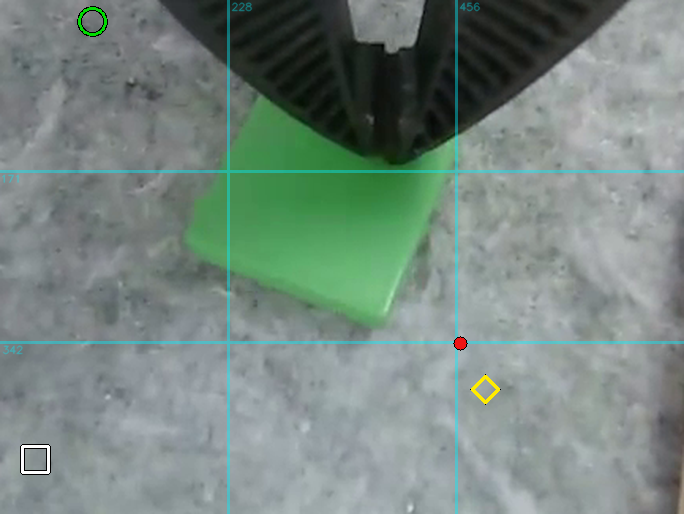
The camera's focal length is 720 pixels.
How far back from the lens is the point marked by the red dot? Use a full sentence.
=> In this image, the depth of the point marked by the red dot is roughly 0.118 metres.
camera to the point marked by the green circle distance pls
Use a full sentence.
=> The estimated depth of the point marked by the green circle from the camera is 0.136 metres.
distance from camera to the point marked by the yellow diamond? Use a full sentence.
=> Relative to the camera, the point marked by the yellow diamond sits at a depth of 0.116 metres.
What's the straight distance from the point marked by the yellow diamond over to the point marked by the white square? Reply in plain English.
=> Straight-line distance, the point marked by the yellow diamond to the point marked by the white square: 0.077 metres.
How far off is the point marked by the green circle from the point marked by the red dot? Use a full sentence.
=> Going straight from the point marked by the red dot to the point marked by the green circle covers 0.090 metres.
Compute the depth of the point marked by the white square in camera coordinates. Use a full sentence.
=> As far as I can tell, the point marked by the white square is 0.123 metres from the camera.
